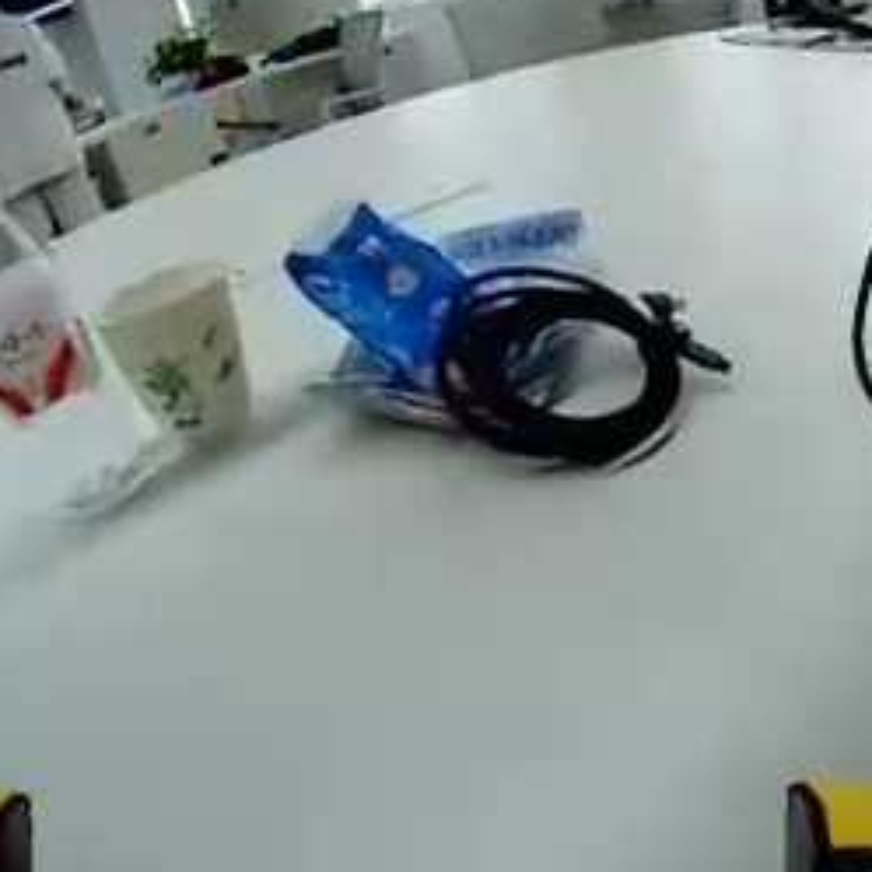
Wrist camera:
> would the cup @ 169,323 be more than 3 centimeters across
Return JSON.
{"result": true}
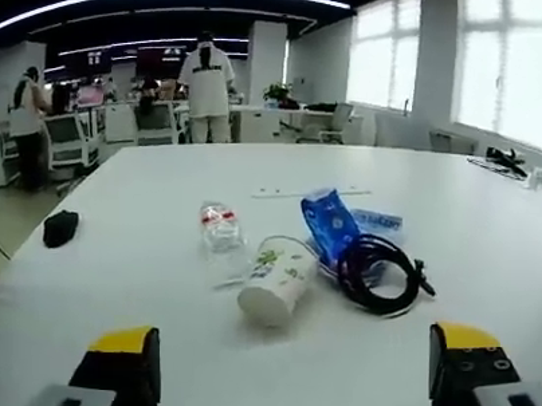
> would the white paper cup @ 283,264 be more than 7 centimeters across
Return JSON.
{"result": false}
